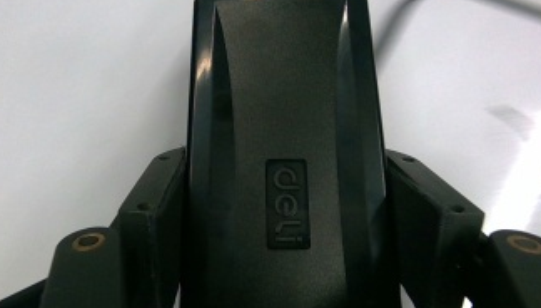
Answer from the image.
Distance of the spot at (478, 248) from the lens? Use cm. Tell me briefly.
Answer: Somewhere near 7 cm.
Measure how much further back the spot at (4, 131) is relative to the black eraser near (281, 119). Use cm. Tell me briefly.
Answer: 5 cm farther.
Depth estimate for the spot at (354, 109), please. Use cm. Tell me briefly.
Answer: 9 cm from the camera.
Which one is closer up, the spot at (448, 256) or the spot at (284, 34)? Tell me briefly.
Answer: That's the spot at (448, 256).
Find the depth of the spot at (354, 275). Use cm. Tell me briefly.
Answer: About 8 cm.
Quick one: depth of the spot at (246, 251)? Use cm. Tell me briefly.
Answer: Maybe 8 cm.
For the log: distance between the spot at (478, 248) and the black eraser near (281, 119)? Use cm. Tell me briefly.
Answer: Close to 5 cm.
